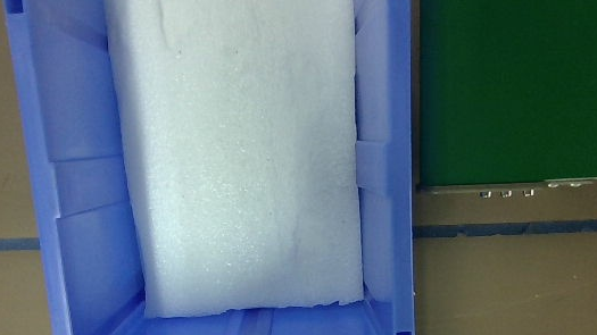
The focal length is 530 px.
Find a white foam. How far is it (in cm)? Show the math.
Position in the image: (234, 63)
Endpoints: (124, 145), (355, 134)
Span in pixels = sqrt((355 - 124)**2 + (145 - 134)**2) = 231 px
True span ~ 16.6 cm
Distance from the camera = focal length * true span / span in pixels = 530 * 16.6 / 231 = 38.1 cm
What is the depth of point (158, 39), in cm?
36.8
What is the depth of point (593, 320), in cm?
44.4
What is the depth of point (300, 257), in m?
0.401
